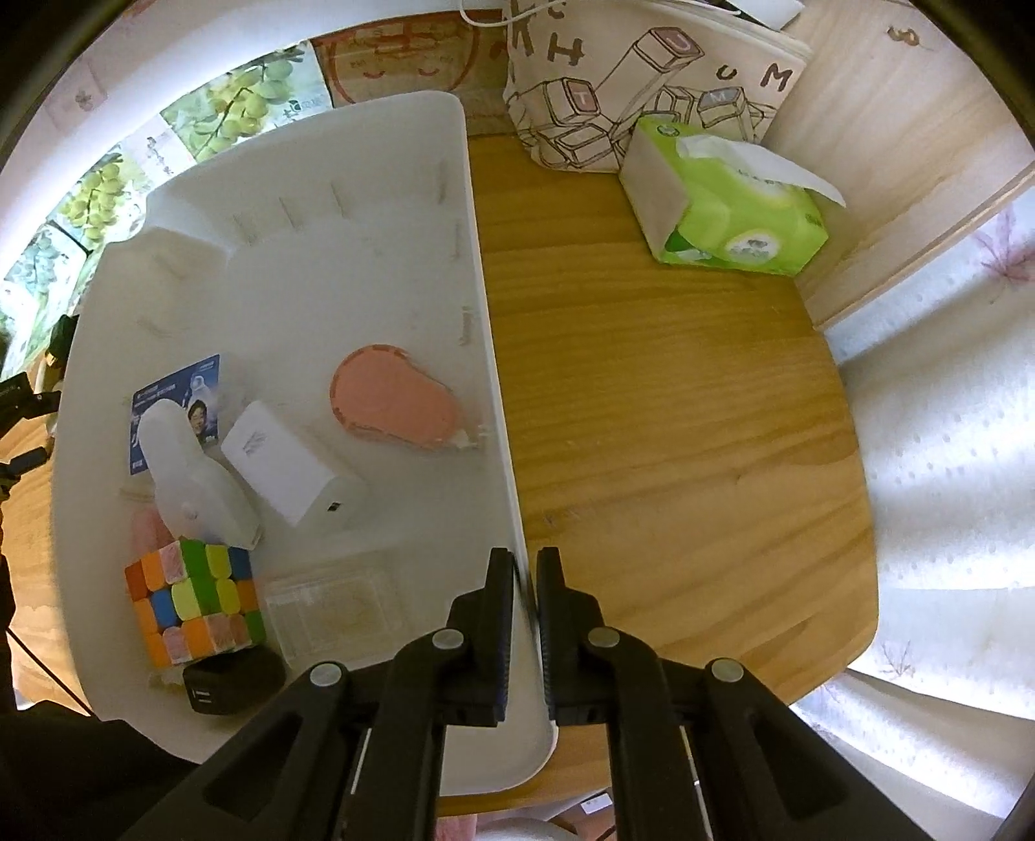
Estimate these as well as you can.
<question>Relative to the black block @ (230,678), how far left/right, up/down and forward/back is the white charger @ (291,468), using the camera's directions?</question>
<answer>4.2cm right, 9.7cm up, 1.7cm forward</answer>
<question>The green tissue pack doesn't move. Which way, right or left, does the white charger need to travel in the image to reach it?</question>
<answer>Right</answer>
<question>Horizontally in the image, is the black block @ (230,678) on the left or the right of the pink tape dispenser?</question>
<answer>Left</answer>
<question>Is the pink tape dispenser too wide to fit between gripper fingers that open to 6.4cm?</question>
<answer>No</answer>
